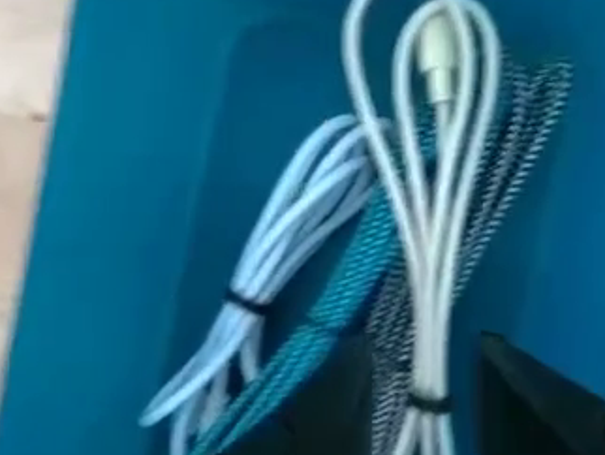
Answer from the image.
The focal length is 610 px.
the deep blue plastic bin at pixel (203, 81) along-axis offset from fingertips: 9 cm.
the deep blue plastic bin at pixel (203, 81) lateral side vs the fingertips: Left.
